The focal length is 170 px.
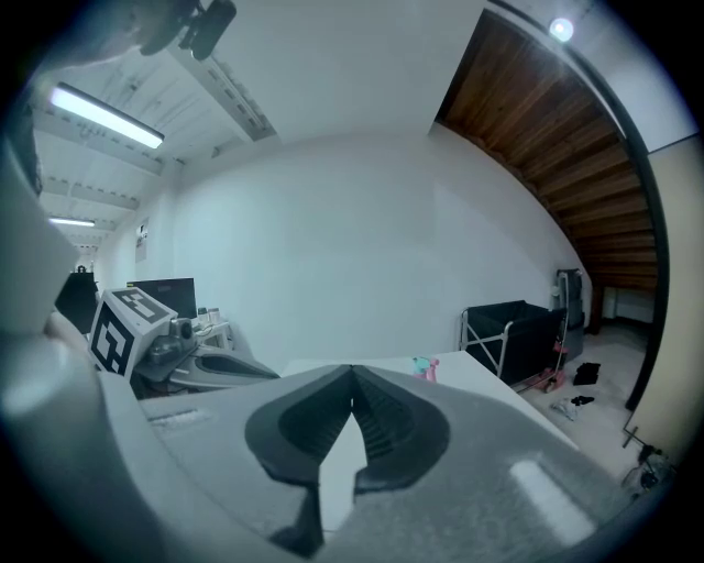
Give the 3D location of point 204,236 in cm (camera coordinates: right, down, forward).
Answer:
(-163.6, -47.1, 144.3)

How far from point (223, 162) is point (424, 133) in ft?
7.201

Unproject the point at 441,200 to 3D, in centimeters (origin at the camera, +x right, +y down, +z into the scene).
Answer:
(78.2, -69.4, 127.7)

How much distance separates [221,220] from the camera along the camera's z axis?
55.84 inches

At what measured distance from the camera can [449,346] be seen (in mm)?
1329

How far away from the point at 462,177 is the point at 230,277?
8.012 feet

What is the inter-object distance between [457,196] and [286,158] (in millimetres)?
1642

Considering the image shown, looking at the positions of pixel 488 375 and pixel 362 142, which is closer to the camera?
pixel 488 375

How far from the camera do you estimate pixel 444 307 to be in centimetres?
131.7

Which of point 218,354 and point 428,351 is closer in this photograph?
point 218,354

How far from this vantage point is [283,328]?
1419 millimetres

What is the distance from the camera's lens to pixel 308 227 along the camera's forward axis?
136.2cm

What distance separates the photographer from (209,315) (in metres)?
1.218

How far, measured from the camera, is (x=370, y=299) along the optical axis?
4.449 feet

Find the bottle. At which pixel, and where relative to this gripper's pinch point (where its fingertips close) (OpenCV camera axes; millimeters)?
(425, 368), offset (164, 140, 211)

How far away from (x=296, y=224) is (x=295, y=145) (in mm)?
854

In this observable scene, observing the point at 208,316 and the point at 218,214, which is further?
the point at 218,214

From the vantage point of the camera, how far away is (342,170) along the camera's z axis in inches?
52.02
